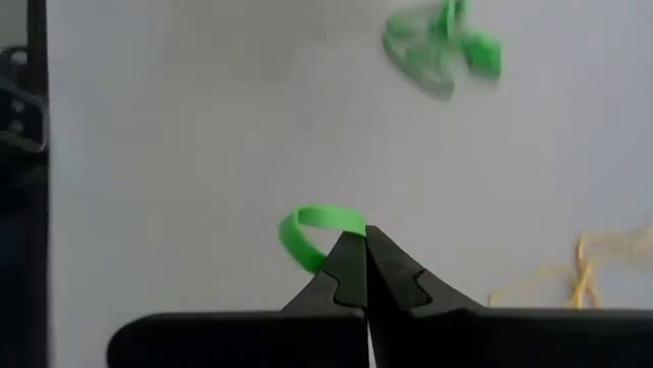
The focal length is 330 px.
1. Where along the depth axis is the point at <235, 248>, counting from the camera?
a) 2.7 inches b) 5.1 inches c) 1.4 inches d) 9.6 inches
d
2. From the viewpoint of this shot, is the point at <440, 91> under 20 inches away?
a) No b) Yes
b
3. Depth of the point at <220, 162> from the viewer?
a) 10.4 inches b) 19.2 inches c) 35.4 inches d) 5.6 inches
a
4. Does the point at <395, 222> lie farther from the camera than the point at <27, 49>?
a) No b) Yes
a
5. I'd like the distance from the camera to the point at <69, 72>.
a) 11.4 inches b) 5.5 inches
a
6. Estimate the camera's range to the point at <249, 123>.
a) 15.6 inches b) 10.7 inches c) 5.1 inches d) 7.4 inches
b
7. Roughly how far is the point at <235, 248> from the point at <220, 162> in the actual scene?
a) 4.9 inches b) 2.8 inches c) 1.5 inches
b
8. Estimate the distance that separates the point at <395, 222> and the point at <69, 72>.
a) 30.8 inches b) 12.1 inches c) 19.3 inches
b
